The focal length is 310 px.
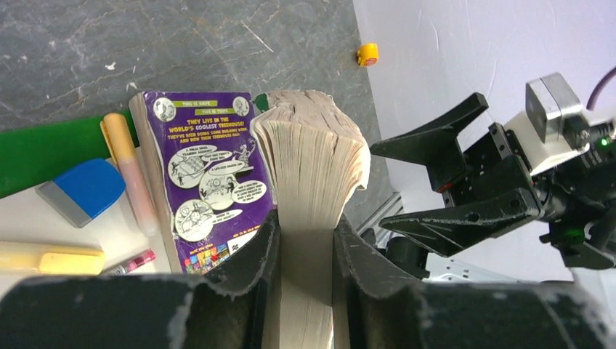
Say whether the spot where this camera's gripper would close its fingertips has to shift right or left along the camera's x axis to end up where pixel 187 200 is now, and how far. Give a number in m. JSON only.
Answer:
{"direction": "left", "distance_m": 0.125}

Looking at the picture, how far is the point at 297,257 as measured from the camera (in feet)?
0.392

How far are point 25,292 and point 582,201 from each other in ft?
1.273

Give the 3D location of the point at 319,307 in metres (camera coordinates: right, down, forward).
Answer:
(0.002, 0.052, 0.122)

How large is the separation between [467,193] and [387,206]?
48.9 centimetres

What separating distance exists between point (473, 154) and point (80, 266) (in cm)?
38.1

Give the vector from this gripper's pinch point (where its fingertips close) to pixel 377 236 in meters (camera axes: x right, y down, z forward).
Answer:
(0.154, 0.126, 0.596)

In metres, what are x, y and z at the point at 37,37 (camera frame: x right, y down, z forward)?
(-0.235, -0.118, 0.266)

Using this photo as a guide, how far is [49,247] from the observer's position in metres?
0.247

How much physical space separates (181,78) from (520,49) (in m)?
0.657

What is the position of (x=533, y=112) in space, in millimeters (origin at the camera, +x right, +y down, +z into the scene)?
(188, -54, 265)

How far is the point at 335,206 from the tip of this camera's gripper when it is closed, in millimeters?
35

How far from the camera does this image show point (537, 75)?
636 mm

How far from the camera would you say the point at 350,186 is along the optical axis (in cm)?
11.5

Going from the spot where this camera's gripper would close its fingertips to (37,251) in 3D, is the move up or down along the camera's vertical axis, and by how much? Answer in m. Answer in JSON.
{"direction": "down", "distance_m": 0.040}

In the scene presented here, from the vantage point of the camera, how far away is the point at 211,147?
1.111 ft

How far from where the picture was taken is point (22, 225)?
0.811 ft

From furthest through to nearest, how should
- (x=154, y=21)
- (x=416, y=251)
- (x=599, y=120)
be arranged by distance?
1. (x=416, y=251)
2. (x=154, y=21)
3. (x=599, y=120)

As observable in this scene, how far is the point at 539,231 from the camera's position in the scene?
70.9cm

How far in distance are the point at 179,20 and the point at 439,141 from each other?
335 millimetres

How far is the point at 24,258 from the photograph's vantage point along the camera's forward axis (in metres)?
0.233

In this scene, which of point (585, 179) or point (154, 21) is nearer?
point (585, 179)

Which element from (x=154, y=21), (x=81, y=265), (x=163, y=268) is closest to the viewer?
(x=81, y=265)

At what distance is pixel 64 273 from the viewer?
0.249 metres

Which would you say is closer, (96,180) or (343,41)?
(96,180)

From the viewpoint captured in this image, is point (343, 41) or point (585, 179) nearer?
point (585, 179)

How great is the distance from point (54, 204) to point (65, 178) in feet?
0.071
